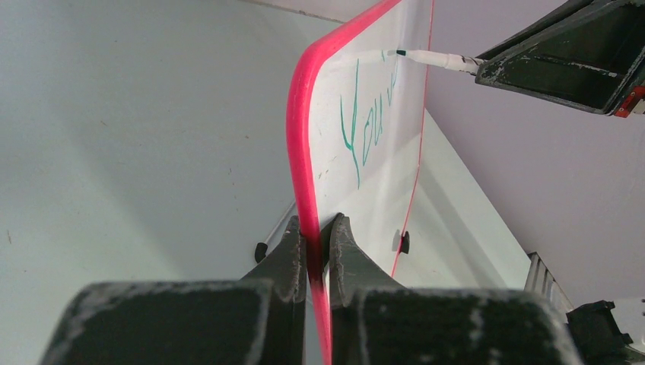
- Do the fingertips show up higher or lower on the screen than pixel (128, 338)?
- Higher.
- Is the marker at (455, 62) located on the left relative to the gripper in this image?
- Nope.
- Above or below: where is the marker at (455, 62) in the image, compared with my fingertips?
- Above.
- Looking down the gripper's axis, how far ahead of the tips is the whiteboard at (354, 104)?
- 4.1 cm.
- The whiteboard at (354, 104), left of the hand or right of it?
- Right.
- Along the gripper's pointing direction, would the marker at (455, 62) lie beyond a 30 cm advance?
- Nope.
